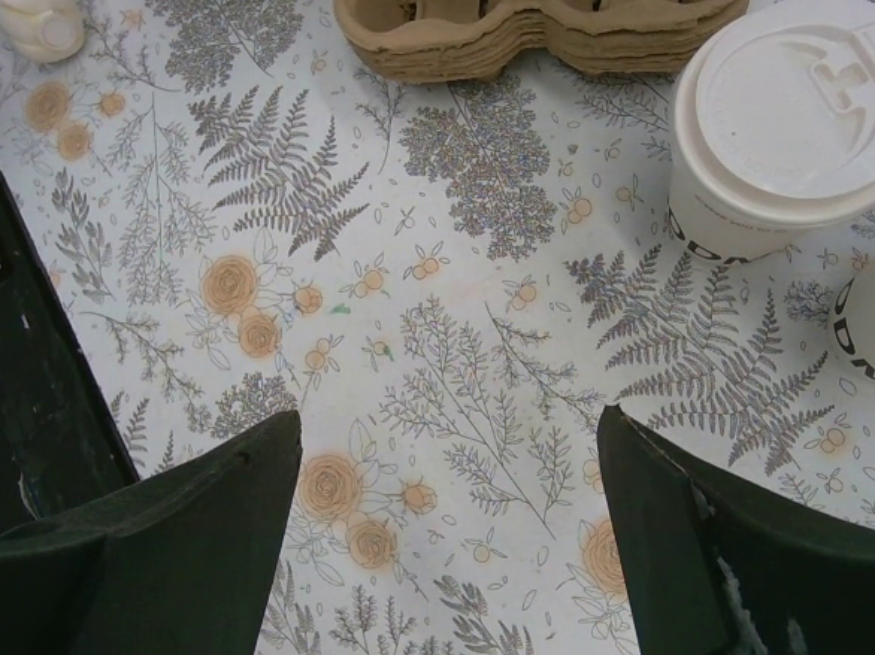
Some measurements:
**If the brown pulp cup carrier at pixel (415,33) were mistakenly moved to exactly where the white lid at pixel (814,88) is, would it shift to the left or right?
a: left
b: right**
b

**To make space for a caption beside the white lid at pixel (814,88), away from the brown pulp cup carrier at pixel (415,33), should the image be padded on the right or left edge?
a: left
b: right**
b

